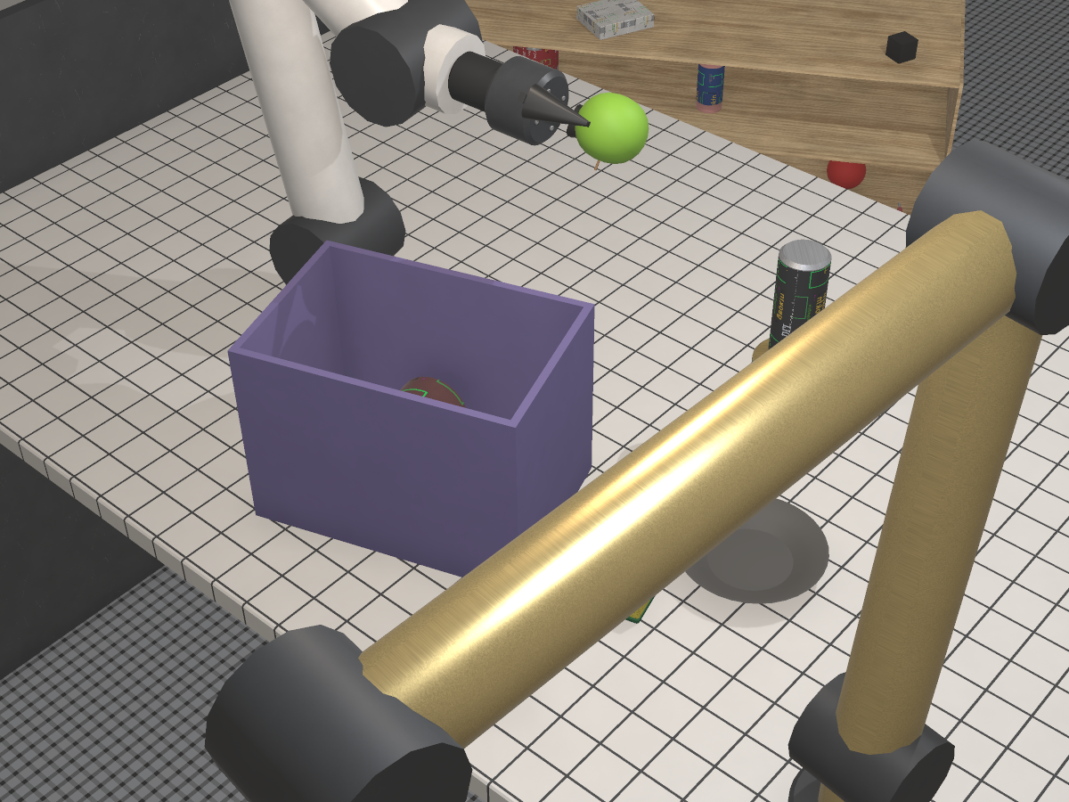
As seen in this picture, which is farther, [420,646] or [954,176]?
[954,176]

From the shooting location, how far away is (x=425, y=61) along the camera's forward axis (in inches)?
62.18

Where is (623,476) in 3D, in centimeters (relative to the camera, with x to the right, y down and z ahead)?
(4.7, 4.0, 84.8)

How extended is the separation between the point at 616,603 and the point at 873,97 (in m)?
2.064

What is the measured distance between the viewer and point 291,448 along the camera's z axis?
5.167 feet

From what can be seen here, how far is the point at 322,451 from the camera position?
1559 millimetres

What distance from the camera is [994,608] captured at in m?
1.556

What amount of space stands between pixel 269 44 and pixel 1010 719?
3.295ft

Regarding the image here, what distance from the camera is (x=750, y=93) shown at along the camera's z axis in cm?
273.2

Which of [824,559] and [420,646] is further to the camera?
[824,559]

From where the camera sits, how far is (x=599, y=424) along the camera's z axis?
177.0 cm

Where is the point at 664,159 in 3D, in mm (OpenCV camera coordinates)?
(179, -333, 2192)

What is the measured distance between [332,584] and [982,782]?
644 millimetres

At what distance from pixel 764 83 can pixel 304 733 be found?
7.199 ft

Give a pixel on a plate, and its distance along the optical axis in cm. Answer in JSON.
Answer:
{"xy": [766, 558], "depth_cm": 160.5}

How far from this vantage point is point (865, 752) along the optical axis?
4.099 ft

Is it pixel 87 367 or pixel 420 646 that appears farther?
pixel 87 367

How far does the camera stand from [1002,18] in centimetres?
423.8
